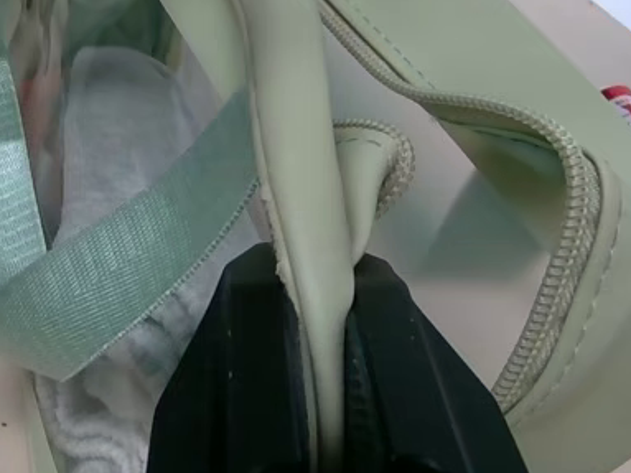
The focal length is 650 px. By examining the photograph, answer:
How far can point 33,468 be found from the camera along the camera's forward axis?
19.0cm

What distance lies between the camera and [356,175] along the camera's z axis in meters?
0.09

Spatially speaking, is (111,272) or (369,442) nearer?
(369,442)

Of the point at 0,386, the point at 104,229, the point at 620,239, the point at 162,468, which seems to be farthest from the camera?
the point at 0,386

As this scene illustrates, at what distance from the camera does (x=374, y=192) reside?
0.09m

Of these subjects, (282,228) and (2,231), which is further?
(2,231)

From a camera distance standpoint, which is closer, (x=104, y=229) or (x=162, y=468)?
(x=162, y=468)

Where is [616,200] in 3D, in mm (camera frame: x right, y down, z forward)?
(37, -5, 86)

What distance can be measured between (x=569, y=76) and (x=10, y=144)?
122mm

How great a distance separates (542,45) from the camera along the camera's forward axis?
4.37 inches

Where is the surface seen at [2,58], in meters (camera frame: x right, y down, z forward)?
(-0.080, -0.046, 0.156)

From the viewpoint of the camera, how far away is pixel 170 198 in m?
0.10

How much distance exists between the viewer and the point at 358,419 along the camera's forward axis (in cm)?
6.5

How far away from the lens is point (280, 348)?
0.07m

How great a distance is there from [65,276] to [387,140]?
5.8cm

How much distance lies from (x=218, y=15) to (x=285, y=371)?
66 millimetres

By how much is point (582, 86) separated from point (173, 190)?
2.59 inches

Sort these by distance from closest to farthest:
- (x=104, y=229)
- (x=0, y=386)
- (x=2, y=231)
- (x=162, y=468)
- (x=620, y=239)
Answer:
1. (x=162, y=468)
2. (x=620, y=239)
3. (x=104, y=229)
4. (x=2, y=231)
5. (x=0, y=386)

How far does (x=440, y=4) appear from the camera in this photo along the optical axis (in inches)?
4.72

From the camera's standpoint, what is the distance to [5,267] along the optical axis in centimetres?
13.3

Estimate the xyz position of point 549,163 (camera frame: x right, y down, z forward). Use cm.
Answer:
(3.1, -1.0, 9.2)

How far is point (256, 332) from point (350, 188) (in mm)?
28
